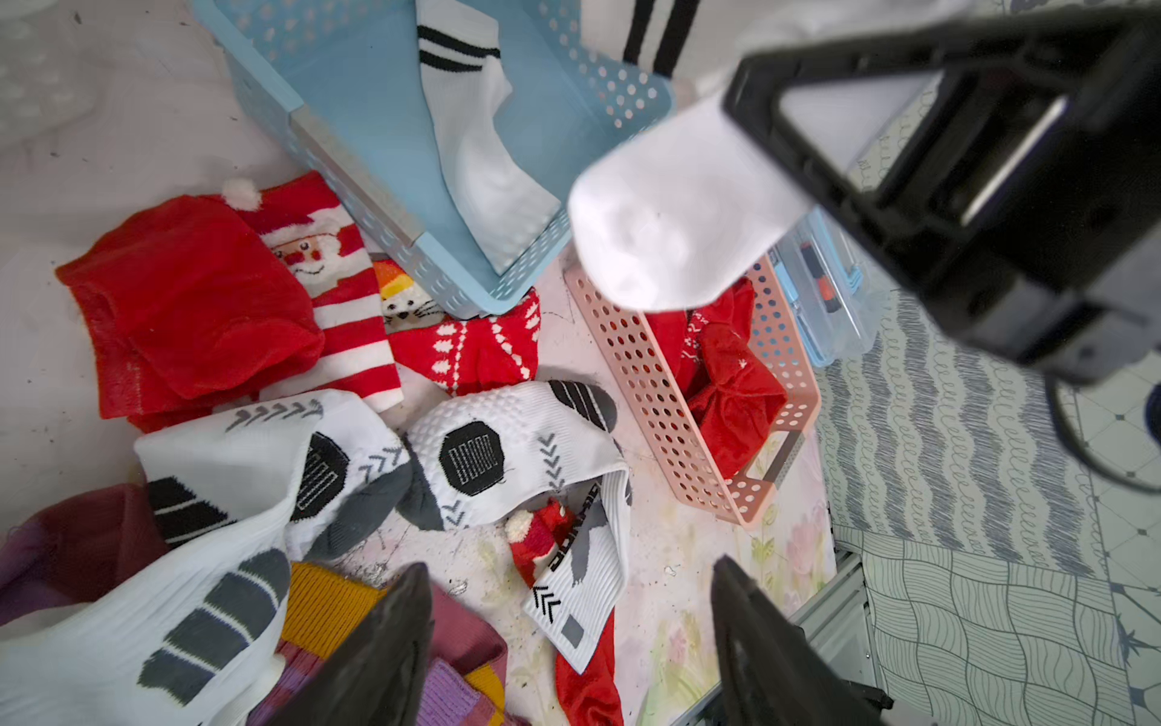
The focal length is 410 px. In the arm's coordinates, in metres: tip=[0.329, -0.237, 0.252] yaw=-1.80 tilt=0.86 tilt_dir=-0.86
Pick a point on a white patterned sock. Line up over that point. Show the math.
White patterned sock: at (587, 568)
Spot straight below the gripper: (390, 492)
Offset right in the image ≈ 0.157 m
Offset up in the image ≈ -0.067 m
Image right, in the arm's axes = (cos(yaw), sin(yaw)) = (cos(-1.80), sin(-1.80)) = (-0.227, -0.974)
Image up, in the arm's axes = (-sin(yaw), cos(yaw)) = (0.974, -0.227)
Move = offset right × image right + offset up × image up = 0.157 × (-0.227, -0.974) + (-0.067) × (0.974, -0.227) = (-0.101, -0.138) m
Target = tip + move = (0.329, -0.237) + (-0.101, -0.138) = (0.228, -0.375) m
Length of the move = √((-0.101)² + (-0.138)²) = 0.171 m
Lined up to begin with (within 0.02 m)? 0.171 ≥ 0.02, so no
